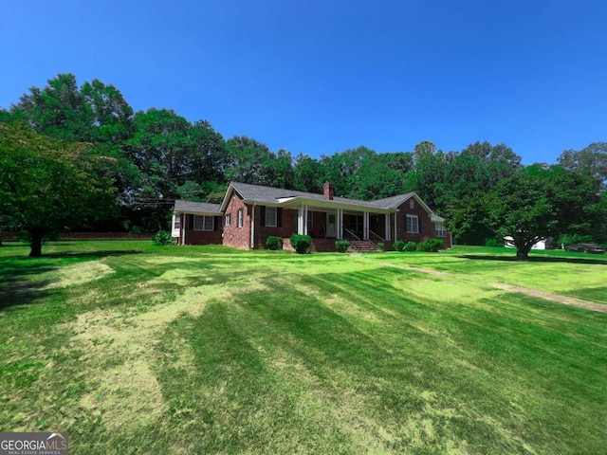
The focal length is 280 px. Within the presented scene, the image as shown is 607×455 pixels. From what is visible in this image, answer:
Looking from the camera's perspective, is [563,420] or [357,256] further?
[357,256]

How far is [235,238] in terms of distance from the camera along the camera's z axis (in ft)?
68.9

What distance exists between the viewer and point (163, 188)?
41.0m

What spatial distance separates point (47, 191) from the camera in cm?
1209

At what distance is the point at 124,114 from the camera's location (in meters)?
44.2

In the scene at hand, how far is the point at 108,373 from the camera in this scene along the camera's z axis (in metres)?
2.98

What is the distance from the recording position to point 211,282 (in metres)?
6.95

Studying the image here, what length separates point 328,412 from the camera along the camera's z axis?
2.51m

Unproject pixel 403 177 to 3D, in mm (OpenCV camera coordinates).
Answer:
(17310, -8614, 48719)

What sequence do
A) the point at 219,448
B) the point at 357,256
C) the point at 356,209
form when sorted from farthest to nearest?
the point at 356,209
the point at 357,256
the point at 219,448

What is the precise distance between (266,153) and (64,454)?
4586 centimetres

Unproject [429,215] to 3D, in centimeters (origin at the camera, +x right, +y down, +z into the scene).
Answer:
(1183, -112, 2652)

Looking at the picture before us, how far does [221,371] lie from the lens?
305 centimetres

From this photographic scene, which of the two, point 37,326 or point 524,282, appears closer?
point 37,326

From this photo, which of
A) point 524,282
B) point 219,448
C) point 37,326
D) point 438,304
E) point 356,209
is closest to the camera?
point 219,448

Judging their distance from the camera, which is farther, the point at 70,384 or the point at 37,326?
the point at 37,326

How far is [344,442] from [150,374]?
2068 millimetres

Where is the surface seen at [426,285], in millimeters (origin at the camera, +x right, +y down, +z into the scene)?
(3278, 1557, 7516)

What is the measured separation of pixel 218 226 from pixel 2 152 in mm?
14739

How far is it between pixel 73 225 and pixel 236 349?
14353mm

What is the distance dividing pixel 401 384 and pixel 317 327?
5.33 ft

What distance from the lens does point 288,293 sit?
6.17 m

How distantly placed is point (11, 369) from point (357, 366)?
3.73 metres
